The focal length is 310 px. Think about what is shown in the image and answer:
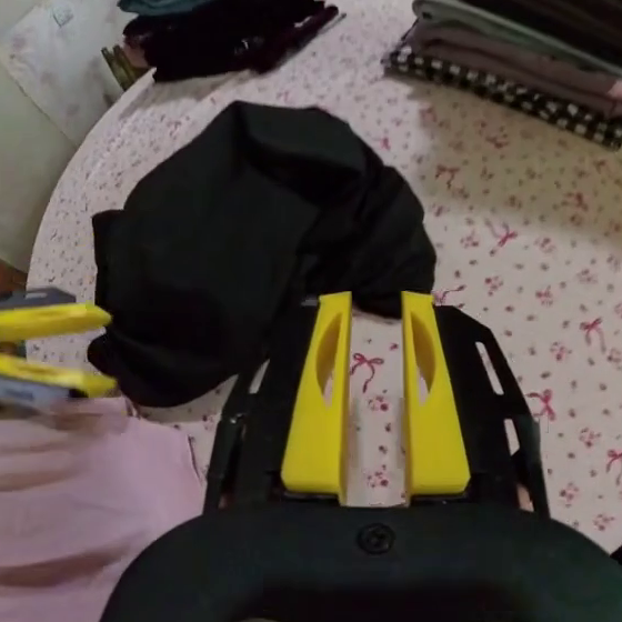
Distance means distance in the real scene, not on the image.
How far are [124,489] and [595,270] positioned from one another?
54.3 centimetres

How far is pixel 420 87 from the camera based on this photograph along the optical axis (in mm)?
367

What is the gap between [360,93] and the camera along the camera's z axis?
391 mm

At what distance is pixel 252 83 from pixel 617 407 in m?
0.701

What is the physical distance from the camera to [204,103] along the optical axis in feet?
1.624

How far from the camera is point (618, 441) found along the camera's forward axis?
165 millimetres

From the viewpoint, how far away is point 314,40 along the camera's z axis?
1.645 feet

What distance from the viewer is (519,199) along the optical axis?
267 millimetres

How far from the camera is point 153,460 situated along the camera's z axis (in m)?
0.284

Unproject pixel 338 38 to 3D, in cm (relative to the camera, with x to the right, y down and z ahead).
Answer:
(3.0, -55.0, 48.4)

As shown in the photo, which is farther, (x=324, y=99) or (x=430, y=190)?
(x=324, y=99)

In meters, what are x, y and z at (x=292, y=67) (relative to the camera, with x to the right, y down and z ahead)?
(-0.052, -0.446, 0.472)

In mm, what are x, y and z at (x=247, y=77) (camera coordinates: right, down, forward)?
(-142, -442, 497)

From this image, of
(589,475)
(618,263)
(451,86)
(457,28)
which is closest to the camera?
(589,475)

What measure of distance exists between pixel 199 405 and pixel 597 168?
529mm

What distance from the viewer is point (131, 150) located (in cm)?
51.0

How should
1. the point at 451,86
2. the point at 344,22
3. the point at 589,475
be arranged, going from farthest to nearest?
the point at 344,22
the point at 451,86
the point at 589,475

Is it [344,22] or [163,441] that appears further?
[344,22]

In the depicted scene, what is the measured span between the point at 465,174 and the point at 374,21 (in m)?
0.516

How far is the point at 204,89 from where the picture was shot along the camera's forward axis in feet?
1.722

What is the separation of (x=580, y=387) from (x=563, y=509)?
107 mm

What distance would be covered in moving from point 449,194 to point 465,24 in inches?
9.93

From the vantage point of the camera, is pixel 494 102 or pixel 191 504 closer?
pixel 191 504
